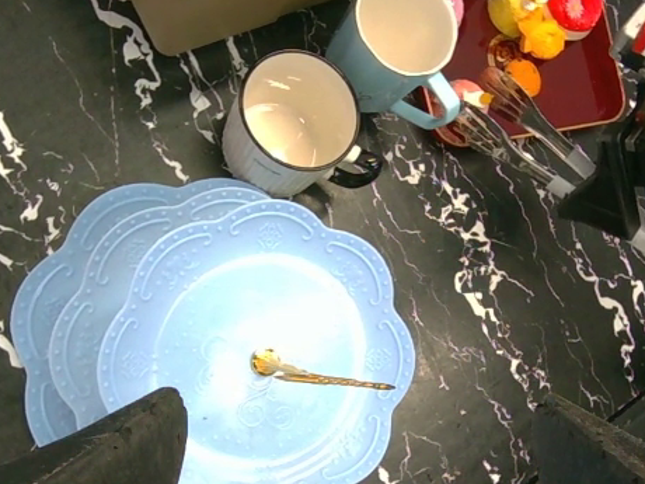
Input: Which direction, right or left, would the white mug near (292, 125) travel in this view if relocated to the gripper's other side?
Output: Right
Input: Trimming the image upward from its lower edge, which of the light-blue mug near (391, 46) or the white mug near (292, 125) is the last to be trimmed off?
Output: The light-blue mug
Input: Panning a tight window horizontally from the white mug near (292, 125) toward the light-blue mug near (391, 46): is that a pan to the left or right?
Output: Right
